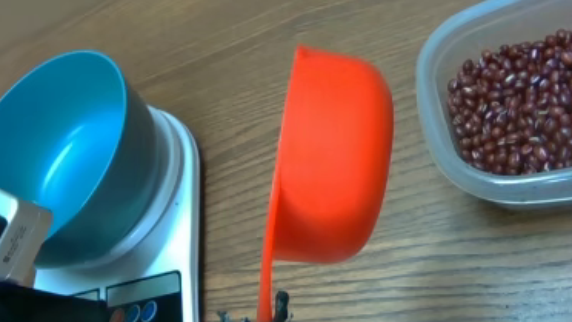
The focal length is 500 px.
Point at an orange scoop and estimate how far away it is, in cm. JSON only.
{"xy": [337, 120], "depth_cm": 12.4}
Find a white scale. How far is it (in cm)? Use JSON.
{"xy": [143, 278], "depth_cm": 35.8}
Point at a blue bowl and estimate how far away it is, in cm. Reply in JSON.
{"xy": [60, 148], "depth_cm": 42.7}
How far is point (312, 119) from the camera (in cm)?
12.3
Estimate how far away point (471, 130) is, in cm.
27.4
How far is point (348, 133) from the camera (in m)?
0.12
